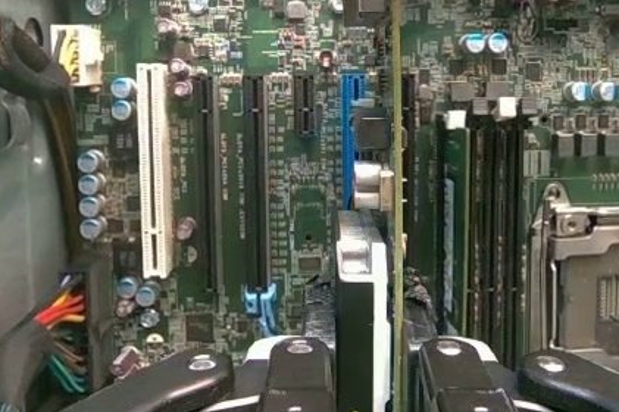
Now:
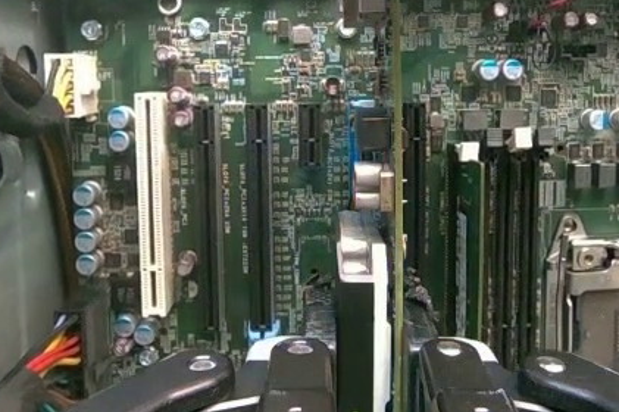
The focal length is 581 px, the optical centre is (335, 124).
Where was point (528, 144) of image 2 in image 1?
[512, 113]
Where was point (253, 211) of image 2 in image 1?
[250, 178]
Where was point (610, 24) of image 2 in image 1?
[592, 0]
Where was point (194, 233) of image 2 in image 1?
[193, 200]
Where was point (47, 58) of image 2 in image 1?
[54, 28]
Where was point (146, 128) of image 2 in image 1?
[147, 98]
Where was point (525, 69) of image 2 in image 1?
[510, 43]
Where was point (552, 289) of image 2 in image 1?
[536, 254]
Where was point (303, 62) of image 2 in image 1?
[298, 36]
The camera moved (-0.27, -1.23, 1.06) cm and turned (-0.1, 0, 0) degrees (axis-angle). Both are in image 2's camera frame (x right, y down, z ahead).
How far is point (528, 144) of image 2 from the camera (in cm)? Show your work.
Match in image 1: (512, 113)
Lens distortion: small
Without the rotation = (512, 113) rotated by (0.1, 0, 0) degrees = (512, 112)
Parallax in y = 112 − 144 = -32 px
Pixels from centre = 112 − 124 = -12 px
Depth = (focal length × move down − pixels from centre × move ahead) ÷ parallax = (581 × (-1.23) − (-12) × 1.06) ÷ (-32) = (-714.63 − (-12.72)) ÷ (-32) = -701.91 ÷ (-32) = 21.9 cm
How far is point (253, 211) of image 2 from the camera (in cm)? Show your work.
Match in image 1: (250, 178)
Lens distortion: small
Without the rotation = (250, 178) rotated by (0.1, 0, 0) degrees = (250, 177)
Parallax in y = 177 − 211 = -34 px
Pixels from centre = 177 − 124 = 53 px
Depth = (focal length × move down − pixels from centre × move ahead) ÷ parallax = (581 × (-1.23) − 53 × 1.06) ÷ (-34) = (-714.63 − 56.18) ÷ (-34) = -770.81 ÷ (-34) = 22.7 cm
